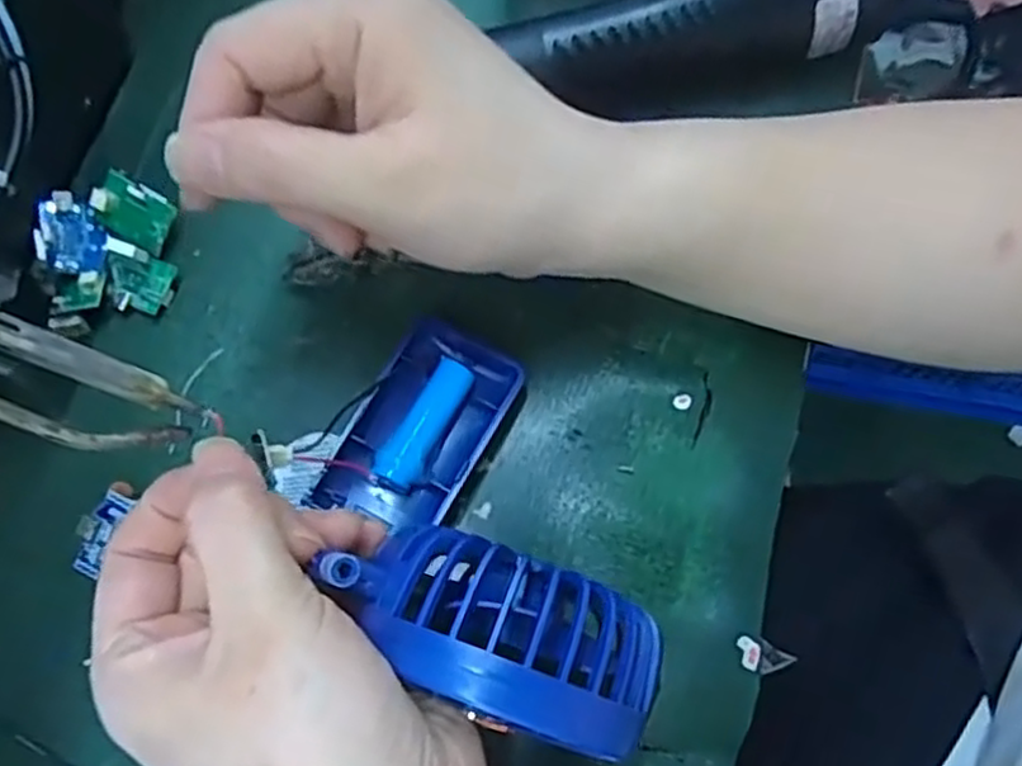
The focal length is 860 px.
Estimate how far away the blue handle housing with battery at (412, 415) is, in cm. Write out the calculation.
Edge pixels: (474, 340), (365, 516)
Physical size ≈ 7.4 cm
Size in the image = √((474 - 365)² + (516 - 340)²) = 207 px
Distance = focal length × physical size / size in the image = 860 × 7.4 / 207 = 30.7 cm
